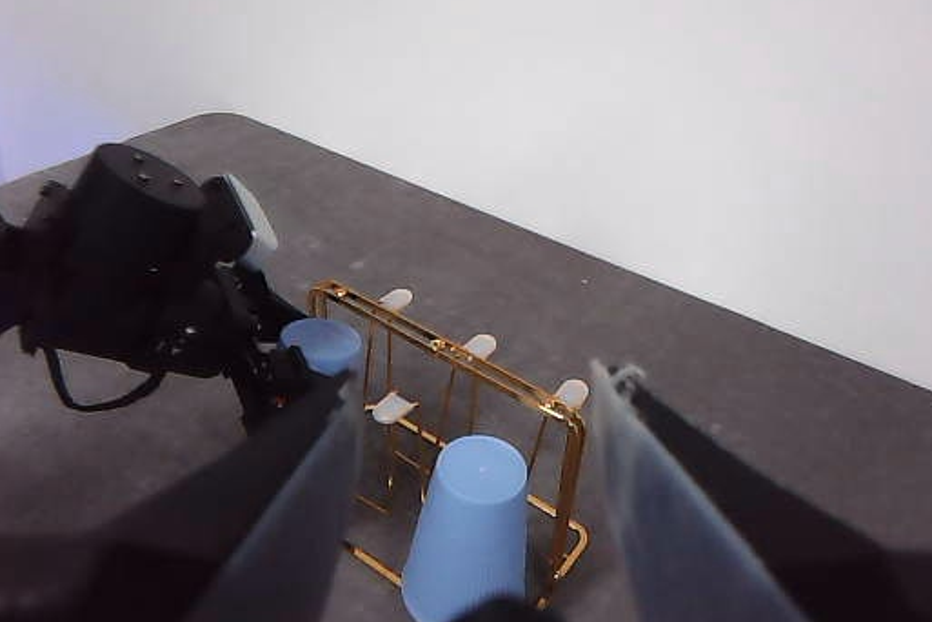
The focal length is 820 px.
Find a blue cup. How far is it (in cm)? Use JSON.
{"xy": [469, 546], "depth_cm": 48.3}
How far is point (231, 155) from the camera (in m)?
1.084
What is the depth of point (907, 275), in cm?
80.1
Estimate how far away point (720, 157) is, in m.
0.847
